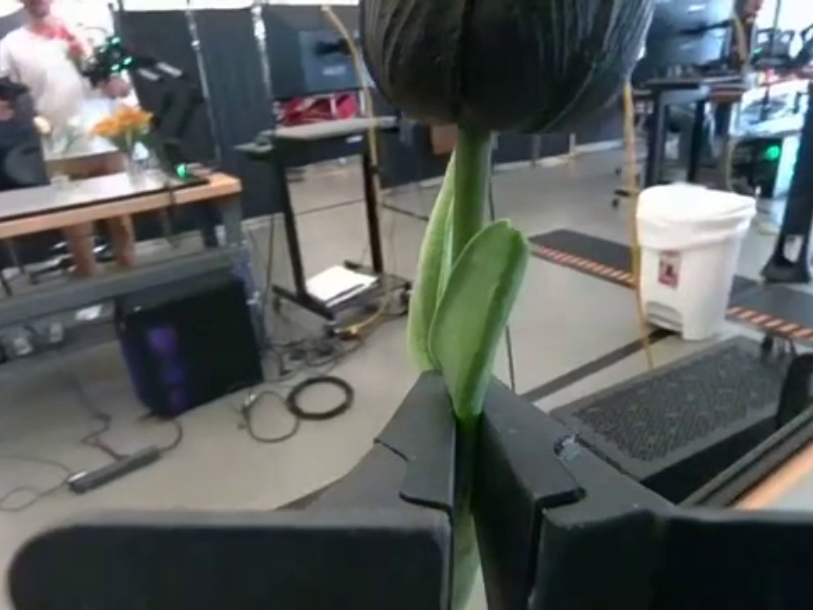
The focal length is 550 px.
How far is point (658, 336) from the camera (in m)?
2.49
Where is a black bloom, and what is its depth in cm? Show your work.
Location: (492, 65)
Edge pixels: (368, 66), (632, 66)
Size in pixels = 632 − 368 = 264 px
True size ≈ 4.4 cm
Distance from the camera = focal length × true size / size in pixels = 550 × 4.4 / 264 = 9.2 cm
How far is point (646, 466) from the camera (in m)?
0.93
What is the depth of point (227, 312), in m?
2.20
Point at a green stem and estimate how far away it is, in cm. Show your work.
Location: (476, 138)
Edge pixels: (468, 240), (475, 129)
Size in pixels = √((475 − 468)² + (240 − 129)²) = 111 px
True size ≈ 1.9 cm
Distance from the camera = focal length × true size / size in pixels = 550 × 1.9 / 111 = 9.4 cm
